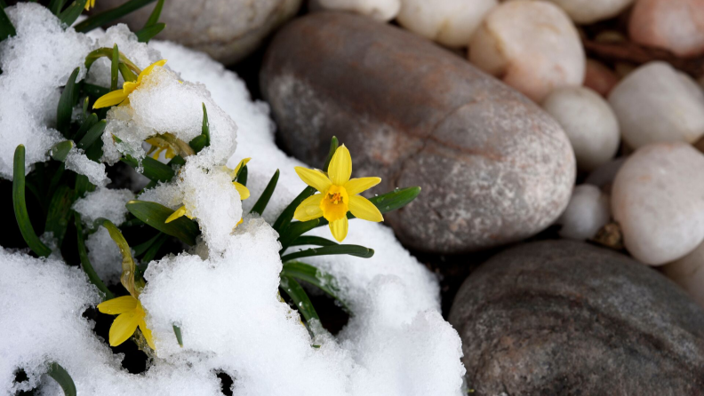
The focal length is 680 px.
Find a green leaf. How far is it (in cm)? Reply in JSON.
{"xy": [23, 205], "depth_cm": 37.1}
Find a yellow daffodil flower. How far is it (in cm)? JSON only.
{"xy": [337, 194], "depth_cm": 35.9}
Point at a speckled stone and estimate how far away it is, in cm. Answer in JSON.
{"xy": [420, 130], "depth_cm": 52.1}
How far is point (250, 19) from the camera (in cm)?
57.5
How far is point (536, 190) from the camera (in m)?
0.516
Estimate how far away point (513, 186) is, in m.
0.511
